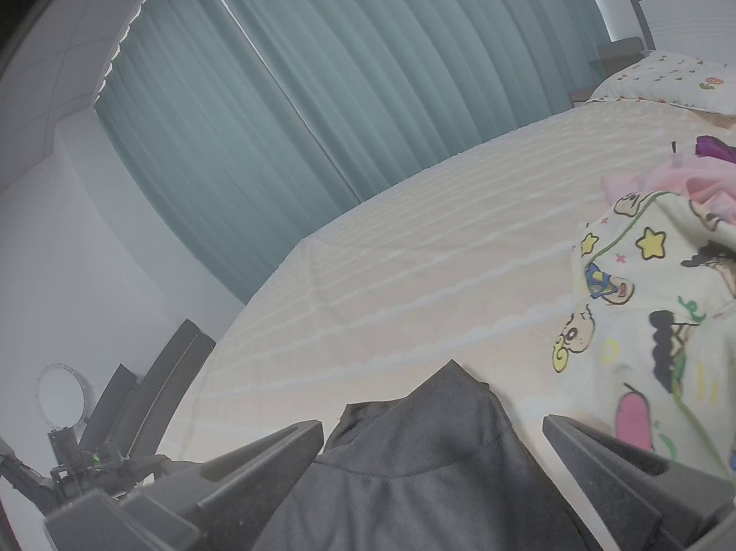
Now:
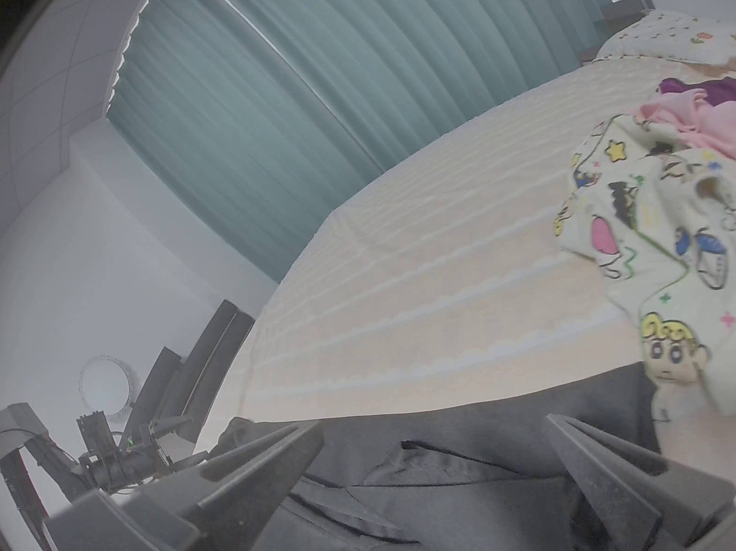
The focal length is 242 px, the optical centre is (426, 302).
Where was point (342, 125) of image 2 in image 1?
[321, 149]
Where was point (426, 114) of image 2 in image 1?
[409, 146]
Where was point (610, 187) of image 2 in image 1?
[651, 321]
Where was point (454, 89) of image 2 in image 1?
[441, 122]
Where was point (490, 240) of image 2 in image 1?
[460, 345]
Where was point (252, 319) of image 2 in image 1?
[213, 343]
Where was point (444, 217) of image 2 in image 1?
[408, 287]
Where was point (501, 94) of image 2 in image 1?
[488, 131]
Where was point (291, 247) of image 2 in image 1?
[260, 270]
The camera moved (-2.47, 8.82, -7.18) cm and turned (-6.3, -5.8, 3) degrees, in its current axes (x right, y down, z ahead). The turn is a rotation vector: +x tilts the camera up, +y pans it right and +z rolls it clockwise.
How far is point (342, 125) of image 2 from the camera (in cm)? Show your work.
Match in image 1: (321, 149)
Lens distortion: too large to triangulate
Estimated depth ≈ 119.6 cm
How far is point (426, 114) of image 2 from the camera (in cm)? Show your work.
Match in image 1: (409, 146)
Lens distortion: too large to triangulate
Estimated depth ≈ 113.7 cm
